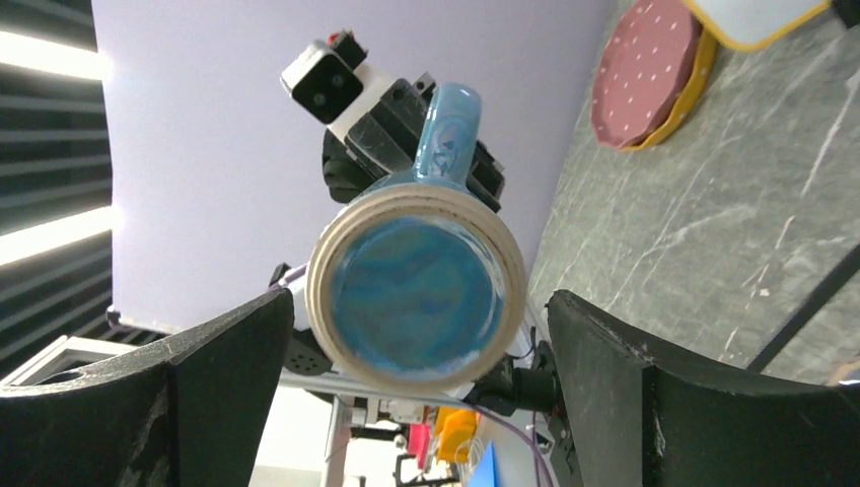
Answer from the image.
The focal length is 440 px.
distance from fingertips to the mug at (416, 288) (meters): 0.01
